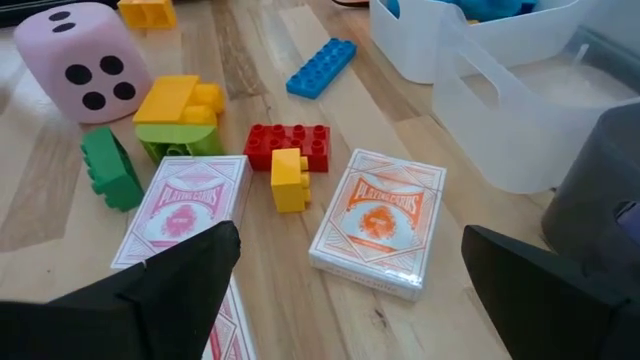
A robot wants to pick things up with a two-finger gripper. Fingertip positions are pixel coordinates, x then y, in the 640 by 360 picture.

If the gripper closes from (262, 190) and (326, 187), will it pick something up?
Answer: Yes

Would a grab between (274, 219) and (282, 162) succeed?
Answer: Yes

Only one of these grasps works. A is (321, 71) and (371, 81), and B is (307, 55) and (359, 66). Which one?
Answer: B

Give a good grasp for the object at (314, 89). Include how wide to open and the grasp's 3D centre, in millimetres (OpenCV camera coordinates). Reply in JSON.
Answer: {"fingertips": [[301, 63], [347, 75]], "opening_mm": 55, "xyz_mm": [3, -117, 340]}

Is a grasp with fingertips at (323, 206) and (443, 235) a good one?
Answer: Yes

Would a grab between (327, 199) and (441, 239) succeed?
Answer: Yes

